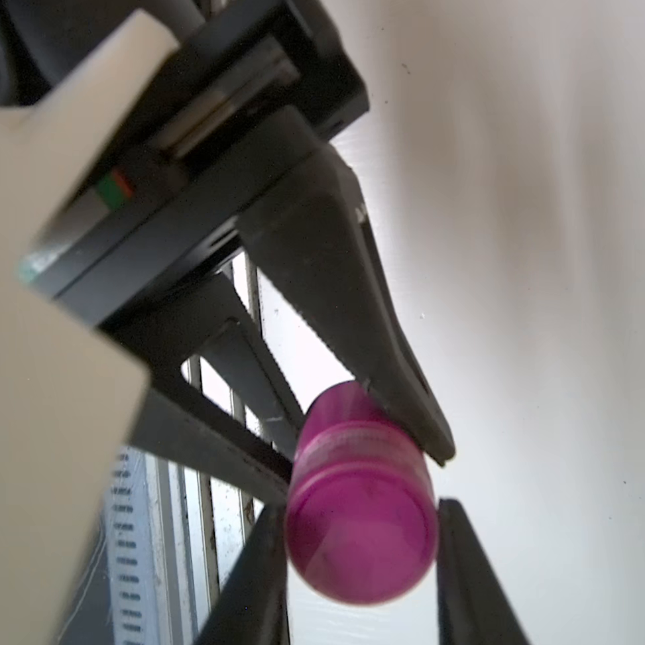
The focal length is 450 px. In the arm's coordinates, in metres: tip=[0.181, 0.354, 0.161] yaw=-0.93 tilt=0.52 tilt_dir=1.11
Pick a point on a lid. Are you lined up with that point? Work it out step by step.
Lid: at (359, 541)
Where the gripper would land: (354, 536)
Offset right in the image ≈ 0.002 m
Offset up in the image ≈ 0.001 m
Image right, in the arm's axes = (cos(yaw), sin(yaw)) = (cos(-0.93), sin(-0.93)) = (0.598, -0.802)
Image up, in the arm's axes = (-sin(yaw), cos(yaw)) = (0.802, 0.598)
Move = offset right × image right + offset up × image up = 0.002 × (0.598, -0.802) + 0.001 × (0.802, 0.598) = (0.002, -0.001) m
Target = tip + move = (0.181, 0.354) + (0.002, -0.001) = (0.183, 0.353) m
Length of the move = √(0.002² + (-0.001)²) = 0.002 m
Lined up (within 0.02 m)? 0.002 < 0.02, so yes
